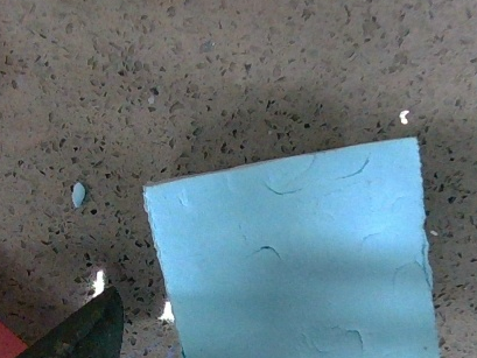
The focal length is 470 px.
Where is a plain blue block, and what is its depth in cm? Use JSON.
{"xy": [294, 257], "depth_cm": 9.9}
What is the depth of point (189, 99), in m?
0.150
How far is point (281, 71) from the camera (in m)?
0.152
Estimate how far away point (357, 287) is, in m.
0.102
